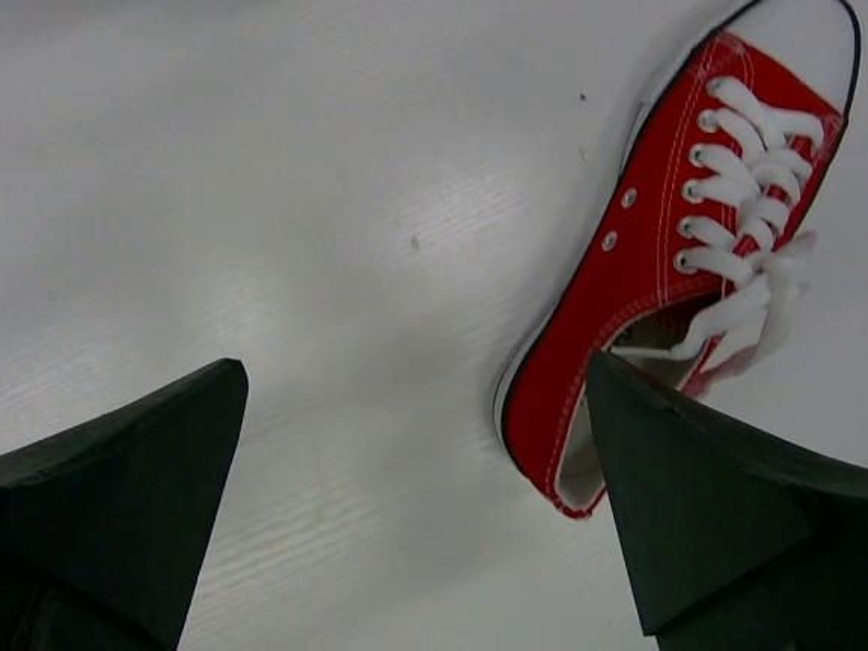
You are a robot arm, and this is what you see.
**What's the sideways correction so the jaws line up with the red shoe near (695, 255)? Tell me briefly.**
It's 9.9 cm right.

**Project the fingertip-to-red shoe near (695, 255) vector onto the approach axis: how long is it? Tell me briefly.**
Approximately 6.7 cm.

